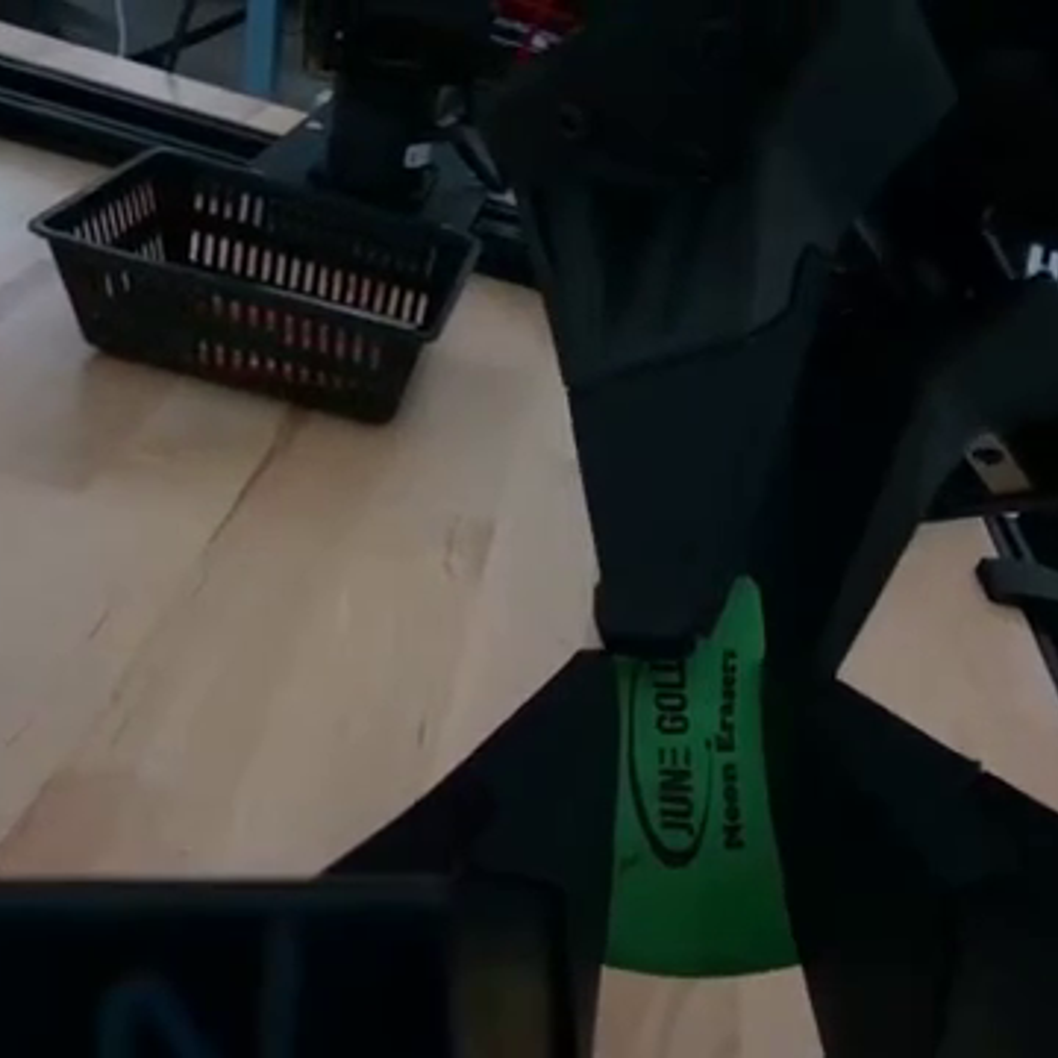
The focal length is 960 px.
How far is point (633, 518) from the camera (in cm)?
11.4
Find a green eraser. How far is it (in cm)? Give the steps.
Position in the image: (689, 794)
Opposite edges: (672, 660), (702, 976)
Apparent size = √((702 − 672)² + (976 − 660)²) = 317 px
True size ≈ 3.3 cm
Distance = focal length × true size ÷ apparent size = 960 × 3.3 ÷ 317 = 10.0 cm
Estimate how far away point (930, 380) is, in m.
0.138
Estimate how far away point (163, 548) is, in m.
0.317
